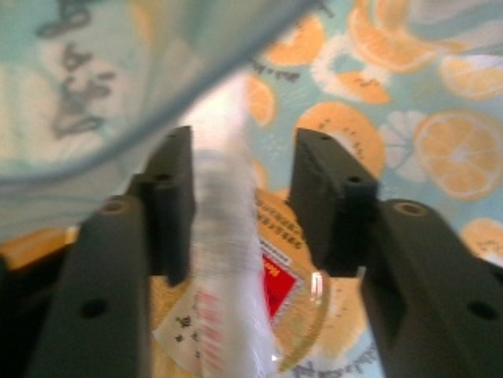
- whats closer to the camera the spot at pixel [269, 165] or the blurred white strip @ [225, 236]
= blurred white strip @ [225, 236]
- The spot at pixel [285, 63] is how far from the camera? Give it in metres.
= 0.185
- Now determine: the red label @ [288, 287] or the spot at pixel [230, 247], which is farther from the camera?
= red label @ [288, 287]
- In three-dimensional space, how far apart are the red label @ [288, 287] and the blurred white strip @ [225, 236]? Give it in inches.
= 1.4
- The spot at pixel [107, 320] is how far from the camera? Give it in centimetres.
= 4.8
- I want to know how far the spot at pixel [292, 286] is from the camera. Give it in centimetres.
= 12.6
